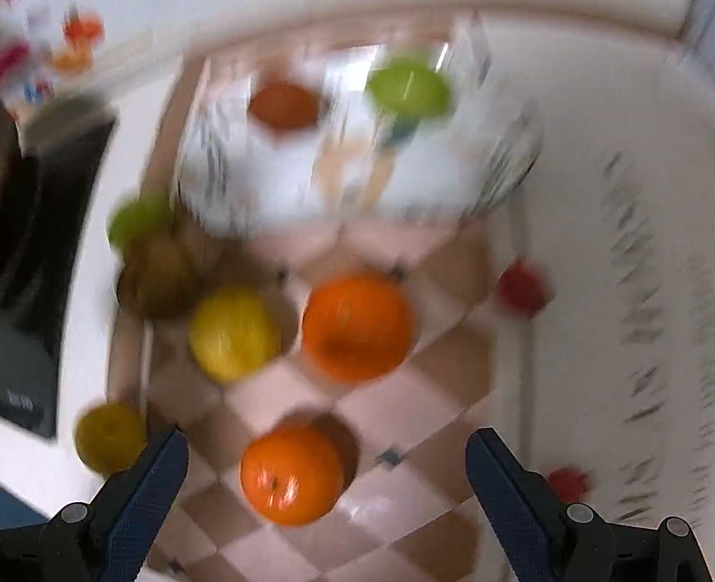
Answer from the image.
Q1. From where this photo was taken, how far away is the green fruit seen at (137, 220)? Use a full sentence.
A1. Measured from the camera, the green fruit seen at (137, 220) is 27.1 centimetres away.

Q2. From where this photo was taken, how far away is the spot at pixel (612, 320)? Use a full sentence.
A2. Measured from the camera, the spot at pixel (612, 320) is 21.8 centimetres away.

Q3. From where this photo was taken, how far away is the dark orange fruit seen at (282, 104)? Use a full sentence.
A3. Measured from the camera, the dark orange fruit seen at (282, 104) is 25.8 centimetres away.

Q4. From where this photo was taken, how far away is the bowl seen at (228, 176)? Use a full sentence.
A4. Measured from the camera, the bowl seen at (228, 176) is 30.4 centimetres away.

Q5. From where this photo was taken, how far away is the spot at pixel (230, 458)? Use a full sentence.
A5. Measured from the camera, the spot at pixel (230, 458) is 25.2 centimetres away.

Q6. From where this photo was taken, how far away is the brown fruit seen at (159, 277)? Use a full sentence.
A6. Measured from the camera, the brown fruit seen at (159, 277) is 24.3 centimetres away.

